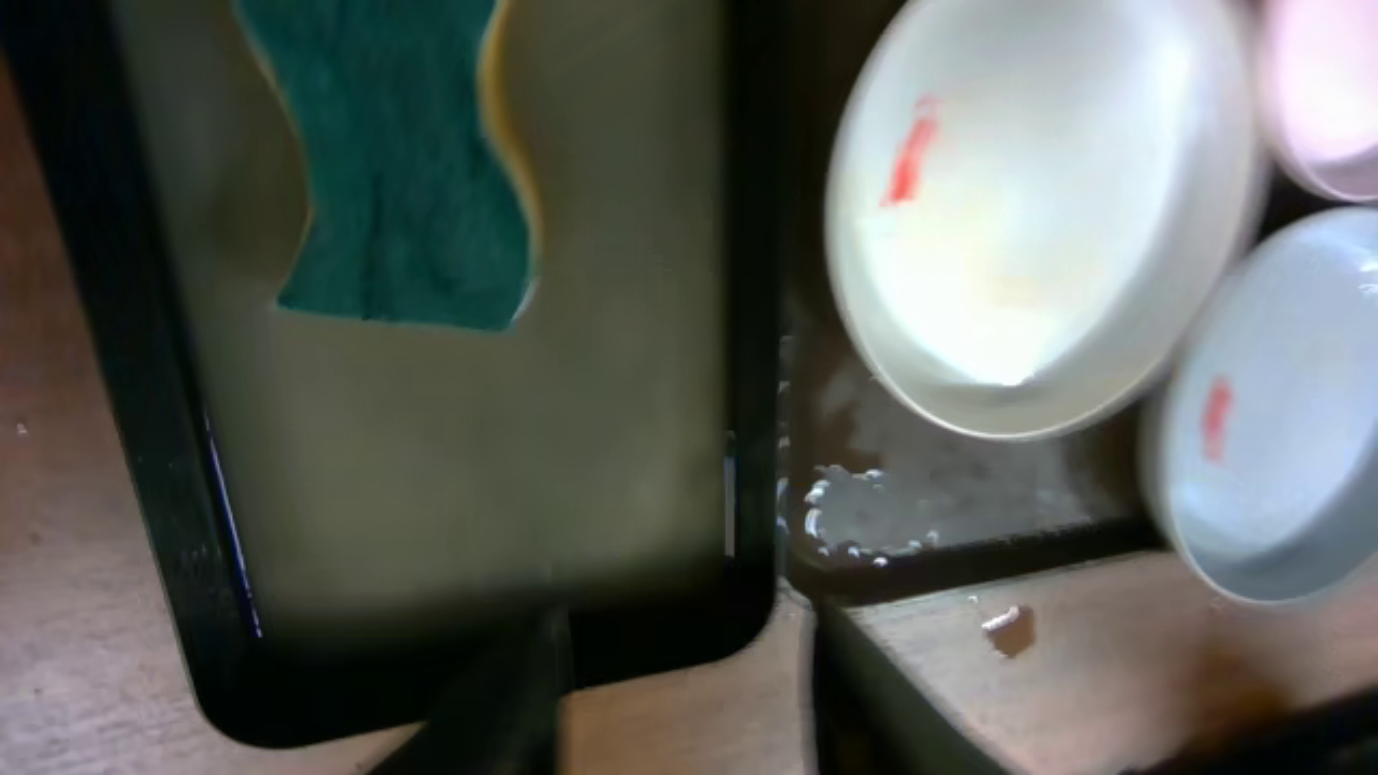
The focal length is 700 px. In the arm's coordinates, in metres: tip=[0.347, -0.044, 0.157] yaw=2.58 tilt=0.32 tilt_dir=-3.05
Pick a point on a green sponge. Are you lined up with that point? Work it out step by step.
Green sponge: at (380, 65)
Going straight down, the gripper lands at: (571, 367)
Error right in the picture ≈ -0.049 m
Error up in the picture ≈ 0.092 m
Picture right, in the arm's axes = (cos(yaw), sin(yaw)) = (cos(2.58), sin(2.58)) = (-0.846, 0.533)
Picture up, in the arm's axes = (-sin(yaw), cos(yaw)) = (-0.533, -0.846)
Move = error right × picture right + error up × picture up = -0.049 × (-0.846, 0.533) + 0.092 × (-0.533, -0.846) = (-0.008, -0.104) m
Target = tip + move = (0.347, -0.044) + (-0.008, -0.104) = (0.339, -0.148) m
Distance to move = √((-0.008)² + (-0.104)²) = 0.104 m
Lined up (within 0.02 m)? 0.104 ≥ 0.02, so no
